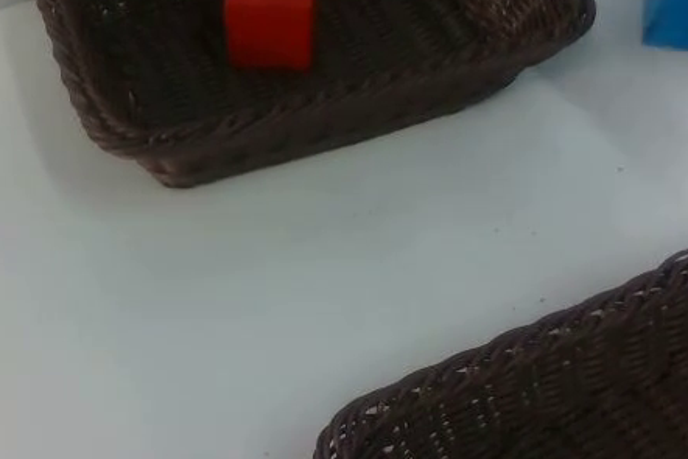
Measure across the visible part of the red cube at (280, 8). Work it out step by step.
Actual span ≈ 5.0 cm
Edges: (224, 5), (313, 10)
Span in pixels = √((313 - 224)² + (10 - 5)²) = 89 px
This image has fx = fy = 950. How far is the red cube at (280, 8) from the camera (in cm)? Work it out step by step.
Depth = focal length × actual span / span in pixels = 950 × 5.0 / 89 = 53.4 cm
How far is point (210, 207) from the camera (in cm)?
54.7
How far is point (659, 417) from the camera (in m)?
0.46
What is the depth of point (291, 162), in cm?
56.3
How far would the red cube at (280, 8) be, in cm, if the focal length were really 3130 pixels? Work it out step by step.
Depth = focal length × actual span / span in pixels = 3130 × 5.0 / 89 = 175.8 cm
